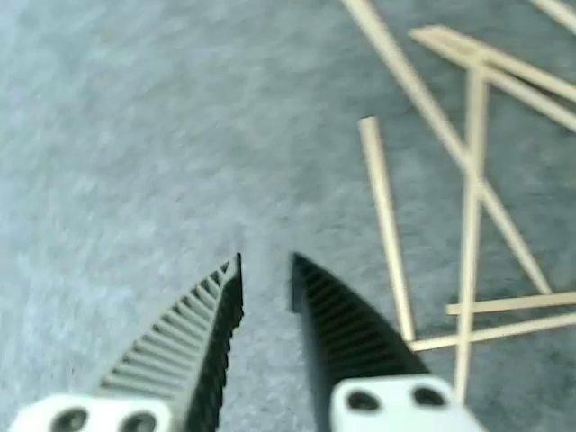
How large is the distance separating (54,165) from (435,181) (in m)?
0.215

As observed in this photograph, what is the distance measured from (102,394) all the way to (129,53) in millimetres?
194

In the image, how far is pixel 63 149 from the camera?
0.232 meters

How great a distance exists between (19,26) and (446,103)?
235mm

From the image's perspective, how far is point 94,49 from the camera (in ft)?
0.724

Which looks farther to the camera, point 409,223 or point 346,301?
point 409,223

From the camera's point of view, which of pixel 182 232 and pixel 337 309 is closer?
pixel 337 309

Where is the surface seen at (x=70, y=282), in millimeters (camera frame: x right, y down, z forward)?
(-131, 39, 248)

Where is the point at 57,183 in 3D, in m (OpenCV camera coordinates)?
(-0.133, -0.020, 0.237)

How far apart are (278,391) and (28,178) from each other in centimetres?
19.6

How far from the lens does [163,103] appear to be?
224 millimetres

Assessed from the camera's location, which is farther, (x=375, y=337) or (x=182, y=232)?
(x=182, y=232)

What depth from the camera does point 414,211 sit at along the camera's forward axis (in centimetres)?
22.7

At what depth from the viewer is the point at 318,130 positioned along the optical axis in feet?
0.727

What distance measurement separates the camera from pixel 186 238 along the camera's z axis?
0.238 m

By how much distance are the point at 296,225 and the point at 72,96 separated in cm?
14.4

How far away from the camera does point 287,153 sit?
22.5 cm

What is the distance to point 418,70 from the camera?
8.37 inches

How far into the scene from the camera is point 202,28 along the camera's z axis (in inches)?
8.48

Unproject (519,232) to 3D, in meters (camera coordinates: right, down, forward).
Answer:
(0.129, 0.008, 0.226)

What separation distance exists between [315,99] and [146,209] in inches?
4.51
